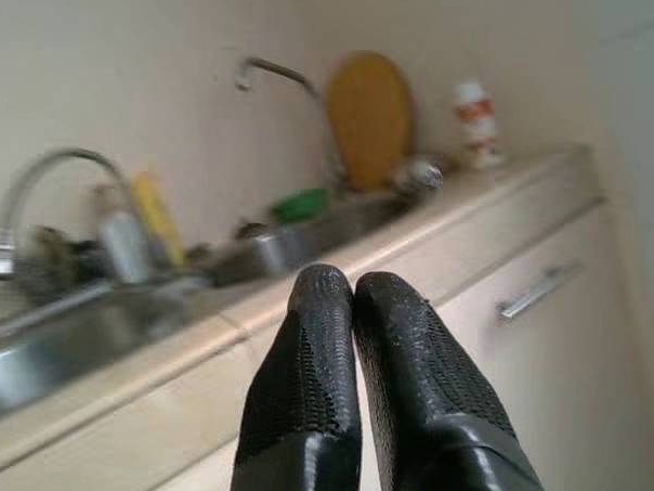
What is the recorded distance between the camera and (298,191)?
41.04 inches

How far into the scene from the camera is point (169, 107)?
35.19 inches

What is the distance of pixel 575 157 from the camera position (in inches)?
24.46

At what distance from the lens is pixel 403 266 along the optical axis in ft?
1.555

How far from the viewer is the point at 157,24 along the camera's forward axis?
88.5cm

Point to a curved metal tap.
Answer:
[279,70]

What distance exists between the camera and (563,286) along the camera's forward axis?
607 millimetres

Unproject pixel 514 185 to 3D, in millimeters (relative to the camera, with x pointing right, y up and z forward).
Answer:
(238, 75, 556)

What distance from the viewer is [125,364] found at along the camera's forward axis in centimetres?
40.1

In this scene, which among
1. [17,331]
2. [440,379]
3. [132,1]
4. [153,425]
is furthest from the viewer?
[132,1]

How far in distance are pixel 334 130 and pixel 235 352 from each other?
0.736 metres

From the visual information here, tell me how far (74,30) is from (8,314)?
1.765 feet

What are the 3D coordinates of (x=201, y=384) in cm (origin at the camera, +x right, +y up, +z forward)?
(-10.6, -11.7, 37.1)

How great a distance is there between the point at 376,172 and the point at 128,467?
735 millimetres

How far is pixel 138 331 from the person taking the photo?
2.422 feet

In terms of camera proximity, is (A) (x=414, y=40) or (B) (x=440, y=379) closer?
(B) (x=440, y=379)

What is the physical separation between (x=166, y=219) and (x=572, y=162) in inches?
28.07

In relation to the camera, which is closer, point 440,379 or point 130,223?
point 440,379
